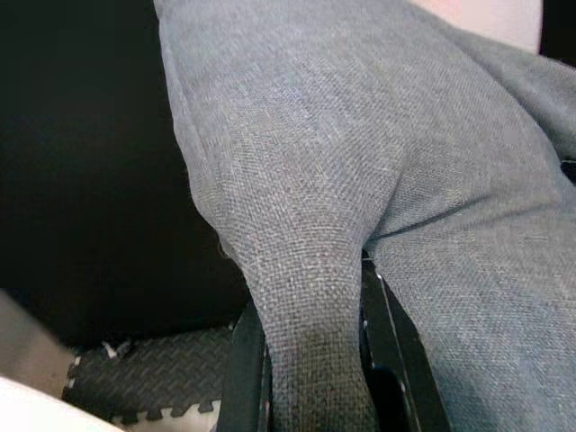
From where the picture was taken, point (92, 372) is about 33.0 in away.
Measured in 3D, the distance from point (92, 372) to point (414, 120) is 37.7 in.
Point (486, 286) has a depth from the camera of 4.2 in.
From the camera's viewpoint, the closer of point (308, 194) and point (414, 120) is point (308, 194).
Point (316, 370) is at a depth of 2.6 in.
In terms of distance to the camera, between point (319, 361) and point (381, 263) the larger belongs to point (381, 263).
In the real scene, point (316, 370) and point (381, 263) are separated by 2.1 in, point to point.
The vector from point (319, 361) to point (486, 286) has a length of 2.6 in.
